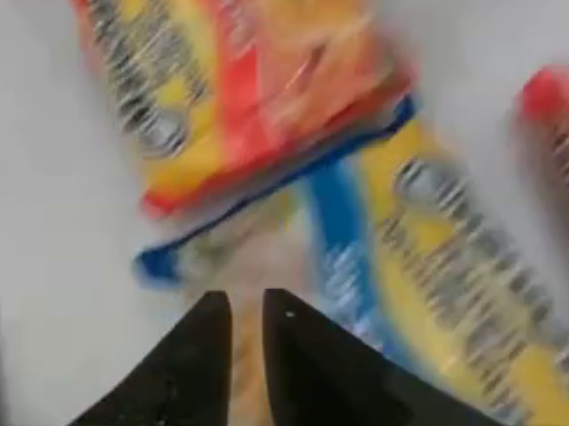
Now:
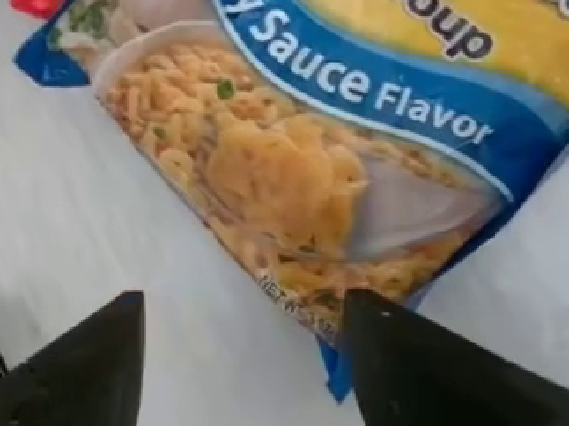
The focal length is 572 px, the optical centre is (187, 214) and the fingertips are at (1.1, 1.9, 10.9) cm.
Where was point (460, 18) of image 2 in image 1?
[507, 386]
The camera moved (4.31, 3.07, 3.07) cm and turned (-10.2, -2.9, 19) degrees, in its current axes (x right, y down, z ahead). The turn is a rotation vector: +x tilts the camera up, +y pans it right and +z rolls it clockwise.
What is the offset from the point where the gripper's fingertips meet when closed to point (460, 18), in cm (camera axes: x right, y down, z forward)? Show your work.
In image 1: (507, 386)
Lens distortion: small
Corrected for the turn = (507, 386) rotated by (10.2, 2.9, -19) degrees = (561, 167)
Shift in y = 167 - 18 = 149 px
Pixels from centre = 167 - 214 = -47 px
Depth = (focal length * move down - pixels from centre * move ahead) / shift = (572 * 3.07 - (-47) * 3.07) / 149 = (1756.04 - (-144.29)) / 149 = 1900.33 / 149 = 12.8 cm
Right of the camera = (x - centre x) * depth / focal length = (460 - 187) * 12.8 / 572 = 6.1 cm
Down from the camera = (y - centre y) * depth / focal length = (18 - 214) * 12.8 / 572 = -4.4 cm
Offset = (right, down, depth) - fingertips = (6.1, -4.4, 12.8) - (1.1, 1.9, 10.9) = (5.0, -6.3, 1.9) cm
Between the fingers? no
